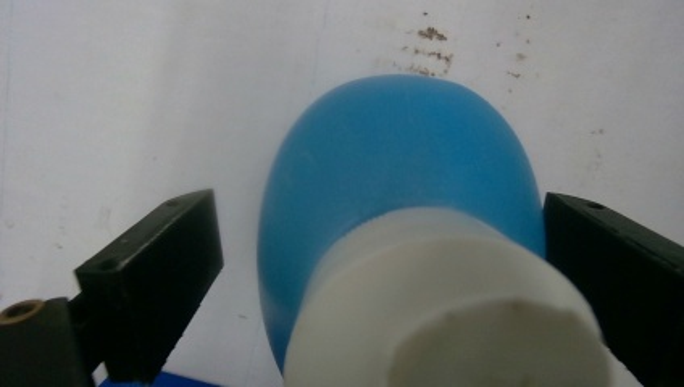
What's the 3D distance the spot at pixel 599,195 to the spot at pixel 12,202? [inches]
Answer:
14.7in
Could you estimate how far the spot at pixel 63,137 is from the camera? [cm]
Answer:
21.4cm
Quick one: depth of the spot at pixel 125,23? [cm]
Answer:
20.1cm
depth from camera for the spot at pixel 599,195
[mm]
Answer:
219mm
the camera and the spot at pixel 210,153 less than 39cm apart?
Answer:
yes
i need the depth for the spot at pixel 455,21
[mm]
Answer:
200mm
